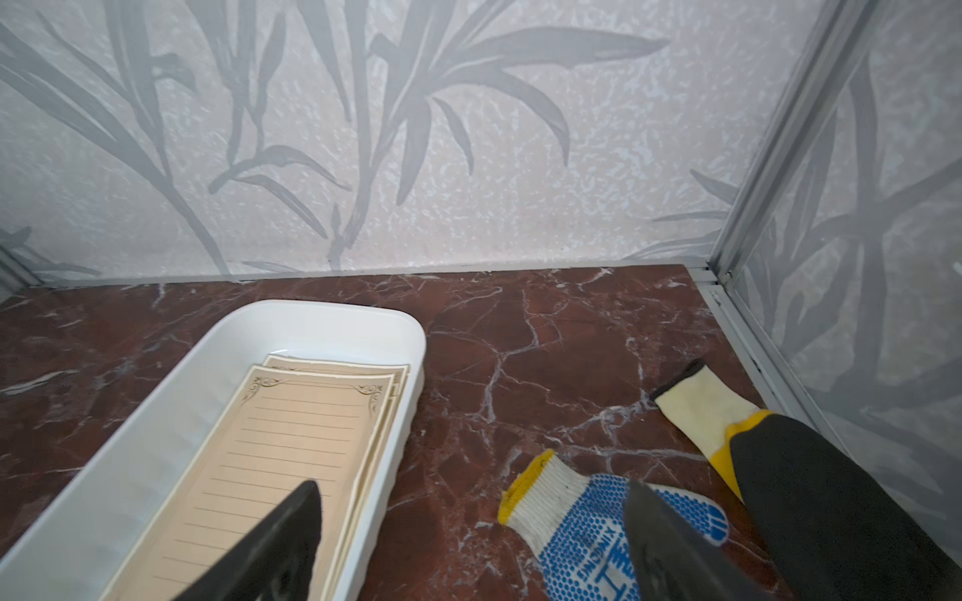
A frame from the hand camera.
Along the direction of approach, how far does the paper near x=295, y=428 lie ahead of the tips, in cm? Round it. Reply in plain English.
Along the tool axis, the paper near x=295, y=428 sits beyond the tool tip by 20 centimetres.

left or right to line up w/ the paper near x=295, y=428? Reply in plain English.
Compared with the jaws, the paper near x=295, y=428 is off to the left.

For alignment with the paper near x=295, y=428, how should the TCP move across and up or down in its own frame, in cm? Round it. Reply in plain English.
The in-plane displacement from the gripper axis to the paper near x=295, y=428 amounts to 19 centimetres to the left and 18 centimetres down.

